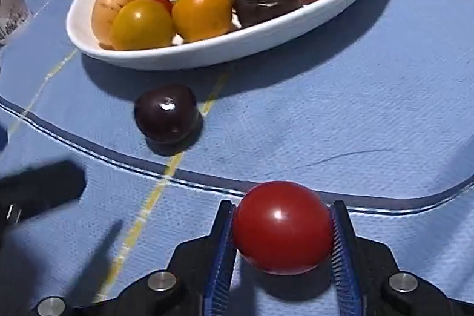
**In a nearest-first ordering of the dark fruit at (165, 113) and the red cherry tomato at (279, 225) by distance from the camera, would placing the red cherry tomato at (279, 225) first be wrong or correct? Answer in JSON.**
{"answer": "correct"}

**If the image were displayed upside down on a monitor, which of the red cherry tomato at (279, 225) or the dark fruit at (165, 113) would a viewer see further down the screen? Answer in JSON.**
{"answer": "the dark fruit"}

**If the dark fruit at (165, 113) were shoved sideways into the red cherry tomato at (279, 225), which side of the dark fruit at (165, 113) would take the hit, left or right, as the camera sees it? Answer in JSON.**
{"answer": "right"}

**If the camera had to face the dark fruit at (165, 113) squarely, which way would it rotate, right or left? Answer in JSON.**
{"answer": "left"}

